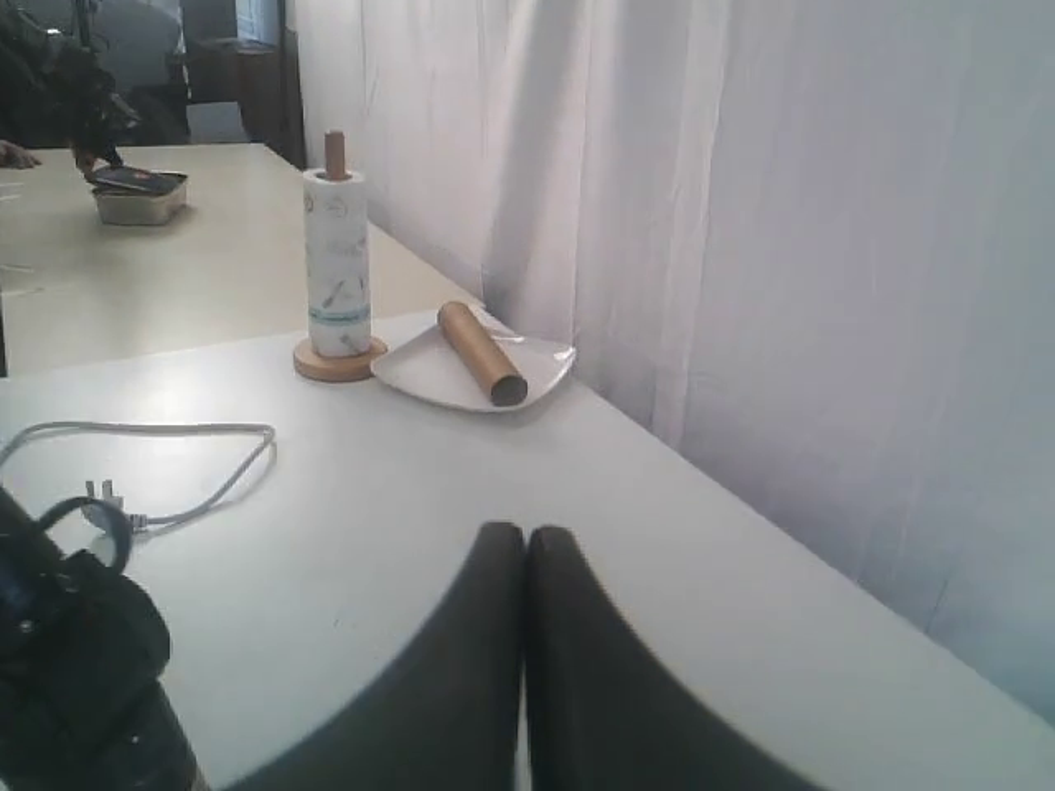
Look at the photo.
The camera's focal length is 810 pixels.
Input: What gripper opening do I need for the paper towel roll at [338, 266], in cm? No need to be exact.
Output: Somewhere near 7 centimetres.
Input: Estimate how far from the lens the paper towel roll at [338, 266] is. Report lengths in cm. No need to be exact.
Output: The depth is 101 centimetres.
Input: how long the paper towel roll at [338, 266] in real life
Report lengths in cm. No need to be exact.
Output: Probably 23 centimetres.
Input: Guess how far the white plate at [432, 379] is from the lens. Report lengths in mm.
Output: Around 1067 millimetres.
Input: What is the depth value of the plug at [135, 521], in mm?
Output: I'd say 780 millimetres.
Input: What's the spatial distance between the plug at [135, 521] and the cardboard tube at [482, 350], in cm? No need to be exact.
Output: Around 45 centimetres.
